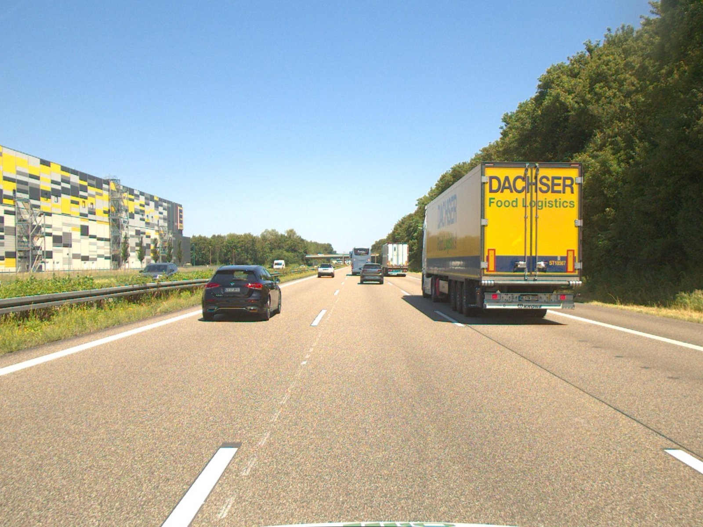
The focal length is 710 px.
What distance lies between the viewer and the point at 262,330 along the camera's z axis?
16528 mm

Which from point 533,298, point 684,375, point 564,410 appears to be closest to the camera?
point 564,410

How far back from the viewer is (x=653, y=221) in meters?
32.4

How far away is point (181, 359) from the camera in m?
11.4

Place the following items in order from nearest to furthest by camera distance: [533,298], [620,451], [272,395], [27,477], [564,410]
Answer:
[27,477] → [620,451] → [564,410] → [272,395] → [533,298]

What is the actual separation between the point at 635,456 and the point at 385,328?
37.4 ft

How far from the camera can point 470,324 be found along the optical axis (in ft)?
59.4

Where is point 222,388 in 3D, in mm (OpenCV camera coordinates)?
(-1599, 1480, 8833)

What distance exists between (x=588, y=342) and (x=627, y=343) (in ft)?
2.38

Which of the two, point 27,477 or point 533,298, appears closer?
point 27,477

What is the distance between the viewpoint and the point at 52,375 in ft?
32.1

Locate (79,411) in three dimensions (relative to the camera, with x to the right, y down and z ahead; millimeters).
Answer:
(-2838, 1473, 7461)

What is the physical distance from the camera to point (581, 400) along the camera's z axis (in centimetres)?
800

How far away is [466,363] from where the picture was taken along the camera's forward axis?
36.1 feet

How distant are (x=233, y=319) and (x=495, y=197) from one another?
7.67m

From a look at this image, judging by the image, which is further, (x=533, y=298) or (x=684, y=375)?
(x=533, y=298)

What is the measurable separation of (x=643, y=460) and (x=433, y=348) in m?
7.41

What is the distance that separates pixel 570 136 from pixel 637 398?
4755cm

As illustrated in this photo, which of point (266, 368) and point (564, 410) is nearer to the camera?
point (564, 410)

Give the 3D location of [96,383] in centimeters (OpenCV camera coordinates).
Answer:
(-328, 146, 917)

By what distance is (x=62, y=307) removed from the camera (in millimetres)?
19046

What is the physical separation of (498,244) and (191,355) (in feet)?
26.3

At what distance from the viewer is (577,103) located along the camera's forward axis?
154 ft
